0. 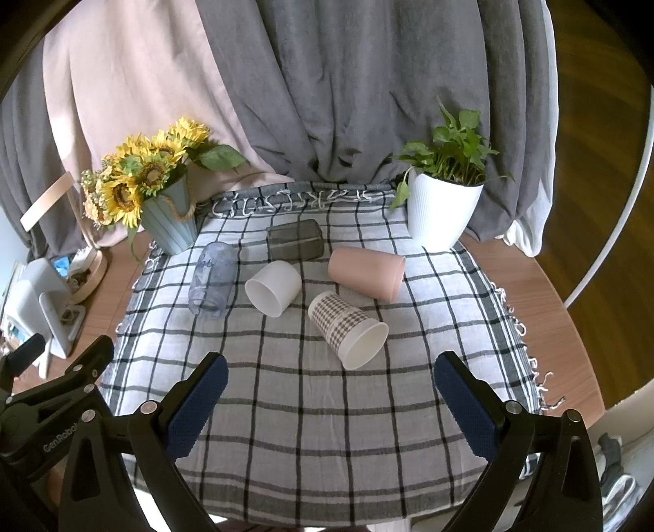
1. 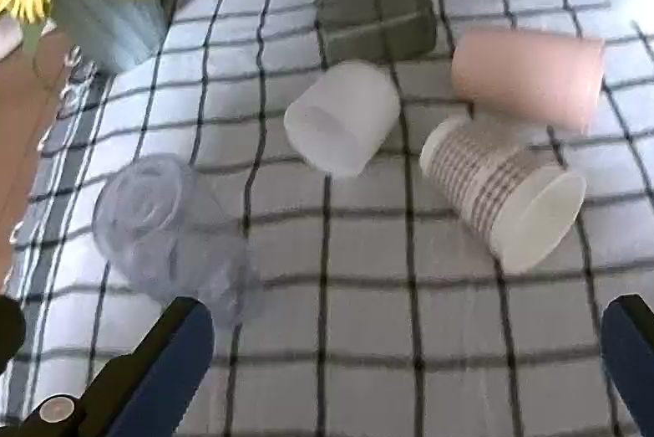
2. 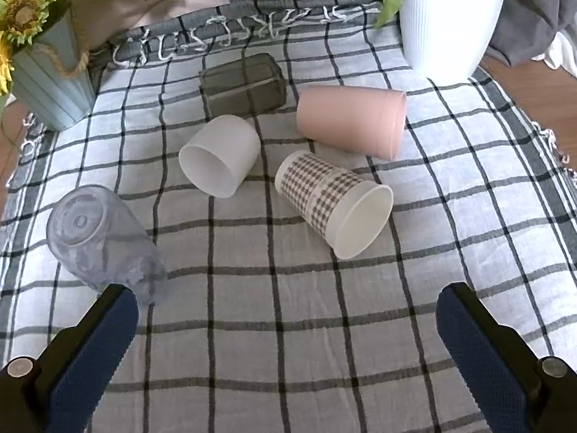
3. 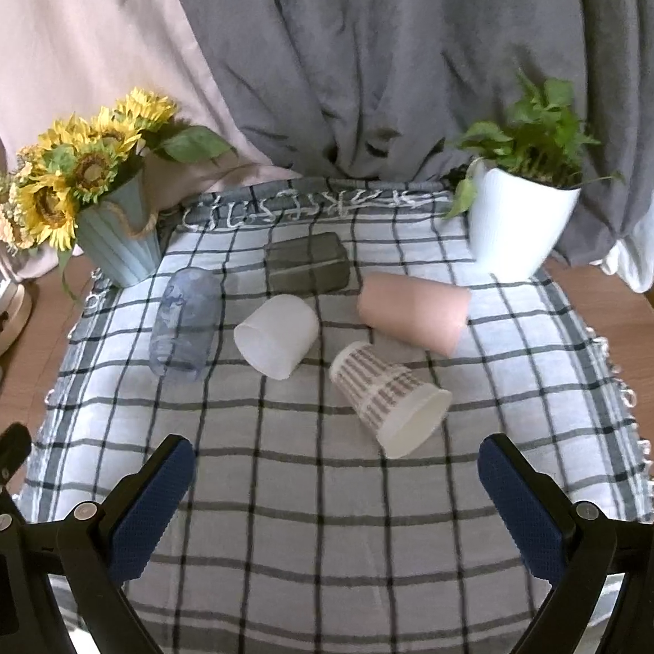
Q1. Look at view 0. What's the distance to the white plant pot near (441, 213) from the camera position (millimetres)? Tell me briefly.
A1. Roughly 388 mm from the viewpoint.

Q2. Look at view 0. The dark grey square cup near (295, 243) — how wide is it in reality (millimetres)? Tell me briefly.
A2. That'd be about 94 mm.

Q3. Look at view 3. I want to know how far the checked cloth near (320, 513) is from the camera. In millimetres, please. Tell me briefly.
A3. Around 262 mm.

